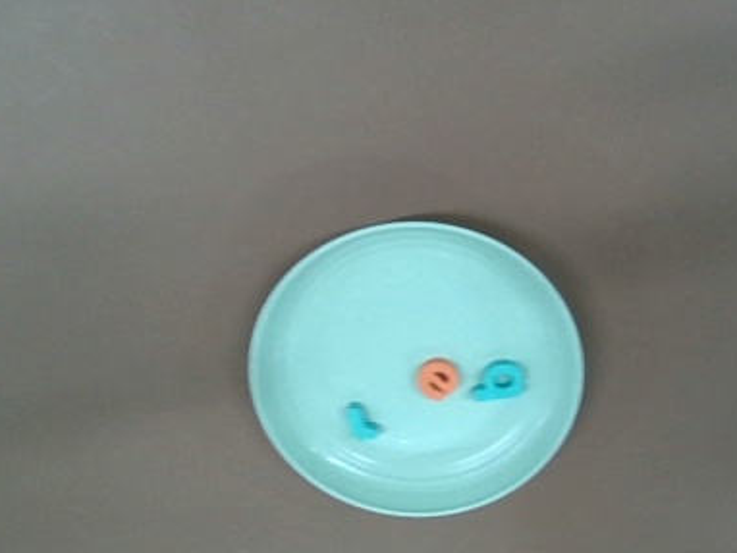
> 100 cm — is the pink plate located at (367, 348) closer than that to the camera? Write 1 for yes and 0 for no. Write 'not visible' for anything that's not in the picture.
not visible
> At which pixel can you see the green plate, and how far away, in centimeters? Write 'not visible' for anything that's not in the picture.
(369, 297), 44.7 cm
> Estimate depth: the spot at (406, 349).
Measured from the camera, the spot at (406, 349) is 45.8 cm away.
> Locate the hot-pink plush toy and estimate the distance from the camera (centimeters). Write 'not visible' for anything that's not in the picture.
not visible
